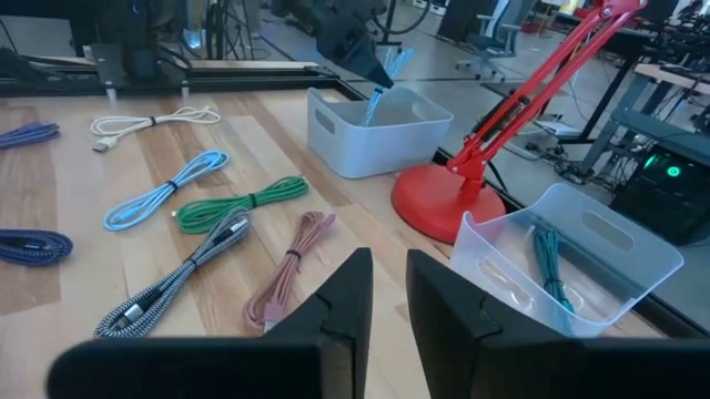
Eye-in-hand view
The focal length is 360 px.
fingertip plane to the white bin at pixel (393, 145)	39 cm
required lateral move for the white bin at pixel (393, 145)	right
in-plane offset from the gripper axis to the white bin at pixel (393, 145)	right 4 cm, down 5 cm
